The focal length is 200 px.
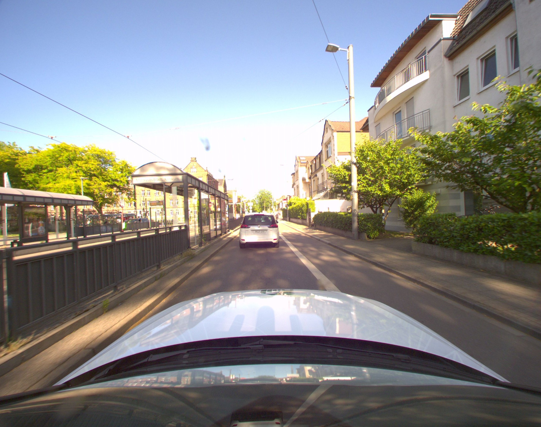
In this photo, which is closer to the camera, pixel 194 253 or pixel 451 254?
pixel 451 254

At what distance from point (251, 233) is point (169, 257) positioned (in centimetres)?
364

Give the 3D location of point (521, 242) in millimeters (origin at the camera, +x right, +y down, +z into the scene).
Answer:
(4604, 560, 3766)

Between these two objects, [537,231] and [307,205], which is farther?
[307,205]

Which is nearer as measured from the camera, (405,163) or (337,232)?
(405,163)

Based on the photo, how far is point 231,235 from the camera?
1381 centimetres

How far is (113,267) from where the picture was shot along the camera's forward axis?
3.39 metres

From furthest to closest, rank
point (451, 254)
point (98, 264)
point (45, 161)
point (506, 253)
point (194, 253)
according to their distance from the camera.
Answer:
point (45, 161), point (194, 253), point (451, 254), point (506, 253), point (98, 264)

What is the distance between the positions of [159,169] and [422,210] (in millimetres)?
11567

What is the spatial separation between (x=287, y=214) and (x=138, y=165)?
34.4 meters

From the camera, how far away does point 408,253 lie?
6406 mm

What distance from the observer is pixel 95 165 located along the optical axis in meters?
29.2

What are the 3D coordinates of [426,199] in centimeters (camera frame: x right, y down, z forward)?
(719, -62, 954)

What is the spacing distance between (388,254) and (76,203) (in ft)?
59.4

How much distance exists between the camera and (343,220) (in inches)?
453

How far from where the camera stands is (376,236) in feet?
34.5

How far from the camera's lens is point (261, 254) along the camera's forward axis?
760 cm

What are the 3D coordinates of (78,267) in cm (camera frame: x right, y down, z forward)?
(-267, 74, 276)

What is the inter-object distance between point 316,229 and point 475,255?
12.1 metres

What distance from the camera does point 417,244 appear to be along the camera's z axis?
6.39 meters

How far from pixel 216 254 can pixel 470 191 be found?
28.3 ft

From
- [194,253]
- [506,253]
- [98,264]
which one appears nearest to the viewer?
[98,264]

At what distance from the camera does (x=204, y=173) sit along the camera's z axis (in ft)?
244
